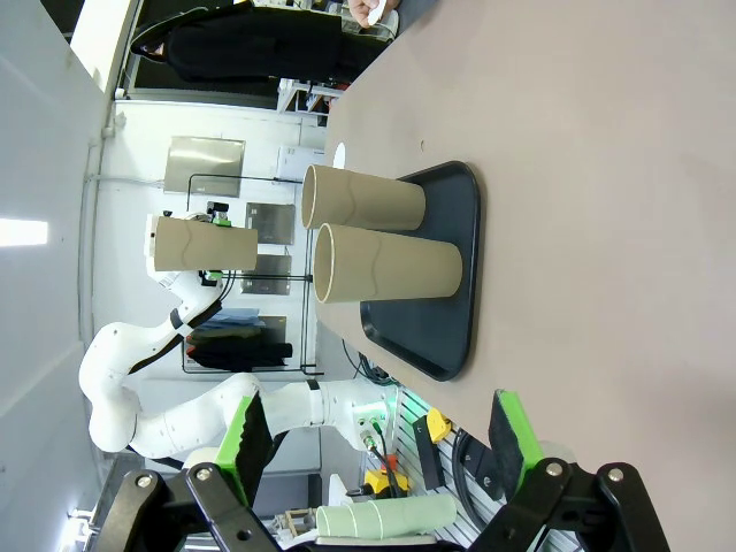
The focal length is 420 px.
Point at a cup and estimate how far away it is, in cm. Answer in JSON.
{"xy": [338, 196], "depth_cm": 50.3}
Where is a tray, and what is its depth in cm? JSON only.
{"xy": [428, 332], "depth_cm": 54.5}
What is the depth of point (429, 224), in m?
0.55
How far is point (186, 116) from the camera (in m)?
3.88
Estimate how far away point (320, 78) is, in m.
2.31
